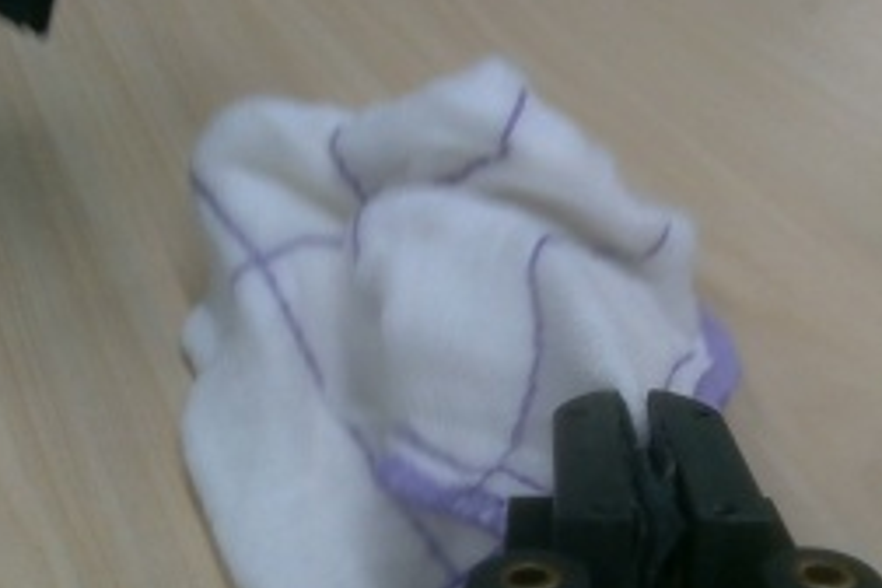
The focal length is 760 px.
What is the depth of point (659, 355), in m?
0.147
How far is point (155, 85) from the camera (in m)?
0.246
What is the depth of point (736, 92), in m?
0.271
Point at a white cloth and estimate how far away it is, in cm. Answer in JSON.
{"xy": [449, 281], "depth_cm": 14.3}
